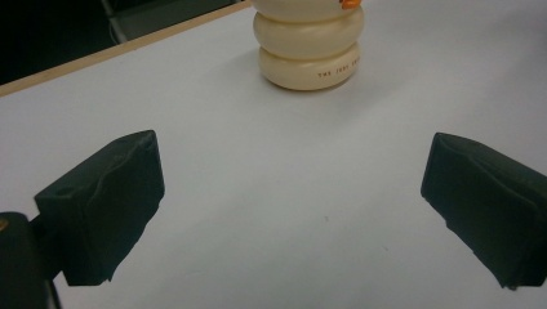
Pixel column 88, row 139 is 0 mm above the tabletop.
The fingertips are 85 mm off the tabletop.
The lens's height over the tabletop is 159 mm.
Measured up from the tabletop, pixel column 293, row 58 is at 38 mm.
